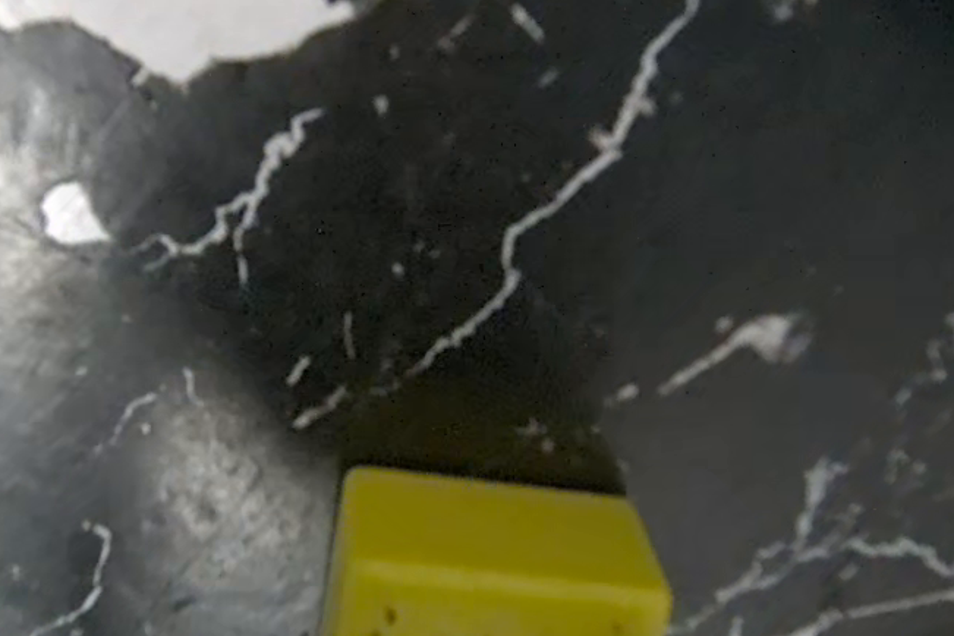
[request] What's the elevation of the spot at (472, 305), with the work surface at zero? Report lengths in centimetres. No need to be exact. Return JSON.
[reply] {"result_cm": 0}
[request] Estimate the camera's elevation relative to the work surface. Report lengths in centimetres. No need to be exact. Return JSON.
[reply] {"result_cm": 8}
